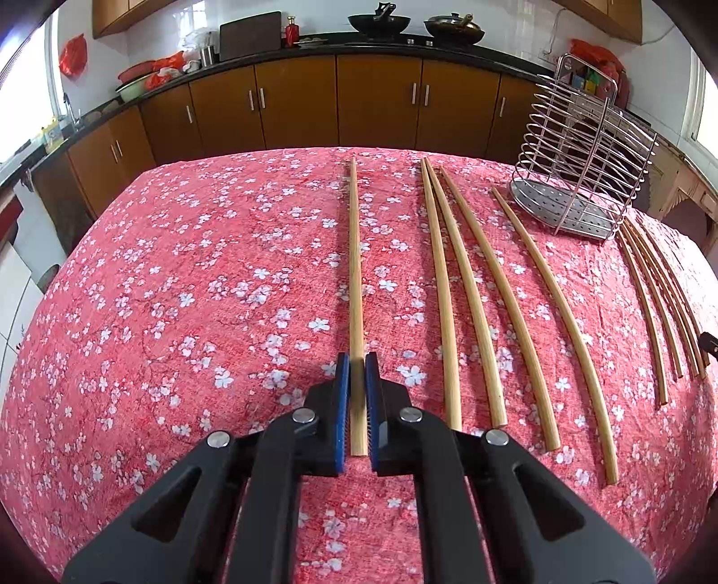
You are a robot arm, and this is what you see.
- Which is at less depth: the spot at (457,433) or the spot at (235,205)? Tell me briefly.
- The spot at (457,433).
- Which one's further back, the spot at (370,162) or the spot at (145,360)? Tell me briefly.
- The spot at (370,162), I'd say.
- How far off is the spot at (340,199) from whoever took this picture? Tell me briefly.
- About 22.1 cm from the camera.
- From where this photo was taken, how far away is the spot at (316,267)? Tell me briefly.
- Approximately 17.2 cm.
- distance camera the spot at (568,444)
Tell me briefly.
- About 9.6 cm.
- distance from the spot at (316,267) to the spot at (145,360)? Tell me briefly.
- 12.4 cm
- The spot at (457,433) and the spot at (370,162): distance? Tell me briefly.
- roughly 26.4 cm
